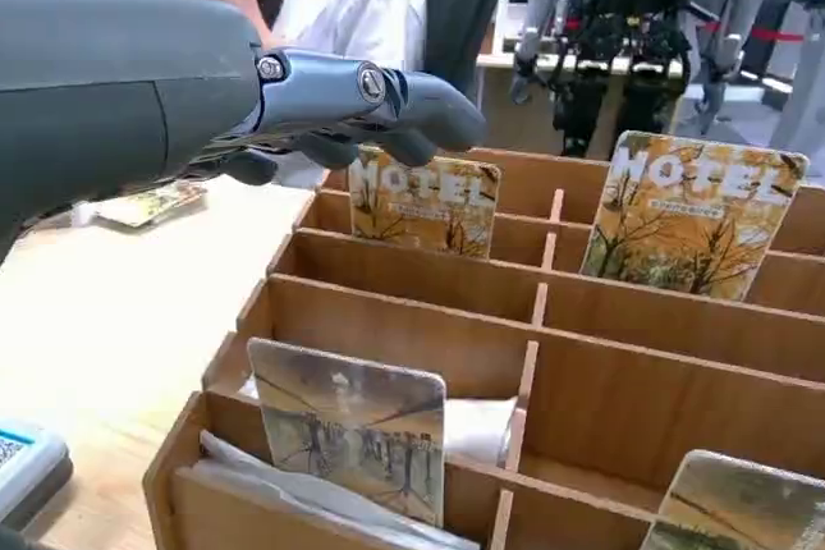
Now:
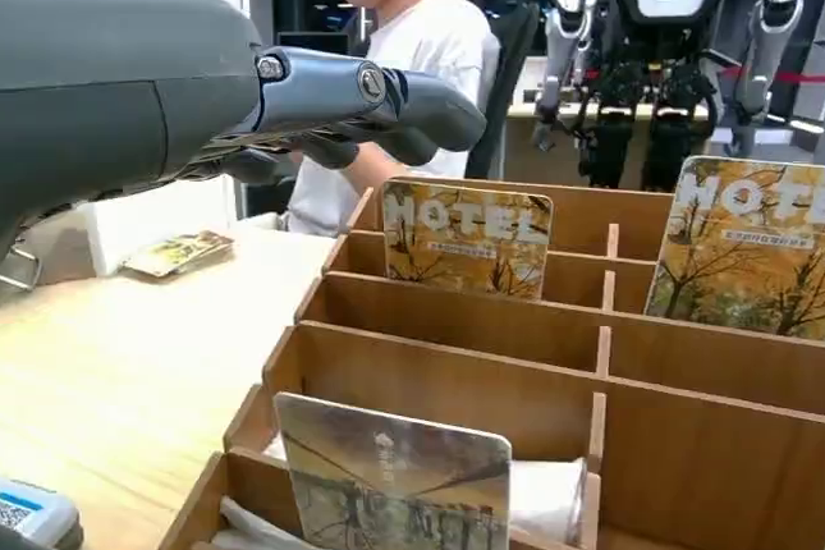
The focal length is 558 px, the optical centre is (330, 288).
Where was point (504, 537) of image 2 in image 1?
[440, 459]
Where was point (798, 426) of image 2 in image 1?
[692, 370]
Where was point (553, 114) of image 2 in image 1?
[530, 67]
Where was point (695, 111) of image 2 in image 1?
[669, 68]
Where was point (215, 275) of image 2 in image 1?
[190, 224]
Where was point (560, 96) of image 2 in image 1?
[539, 47]
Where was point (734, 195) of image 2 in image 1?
[660, 168]
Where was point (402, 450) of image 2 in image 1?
[355, 388]
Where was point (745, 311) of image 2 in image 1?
[664, 271]
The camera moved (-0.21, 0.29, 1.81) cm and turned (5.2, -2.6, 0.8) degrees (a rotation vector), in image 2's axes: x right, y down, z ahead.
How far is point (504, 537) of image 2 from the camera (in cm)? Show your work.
In image 1: (440, 459)
Lens distortion: small
With the camera's turn undone = (440, 459) rotated by (-5.2, 2.6, -0.8) degrees = (474, 516)
Shift in x = 474 - 504 = -30 px
Pixels from centre = 474 - 330 = 144 px
Depth = (focal length * move right - pixels from centre * move ahead) / shift = (558 * (-0.21) - 144 * 1.81) / (-30) = (-117.18 - 260.64) / (-30) = -377.82 / (-30) = 12.6 cm
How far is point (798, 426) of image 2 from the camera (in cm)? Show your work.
In image 1: (692, 370)
Lens distortion: small
With the camera's turn undone = (692, 370) rotated by (-5.2, 2.6, -0.8) degrees = (738, 421)
Shift in x = 738 - 798 = -60 px
Pixels from centre = 738 - 330 = 408 px
Depth = (focal length * move right - pixels from centre * move ahead) / shift = (558 * (-0.21) - 408 * 1.81) / (-60) = (-117.18 - 738.48) / (-60) = -855.66 / (-60) = 14.3 cm
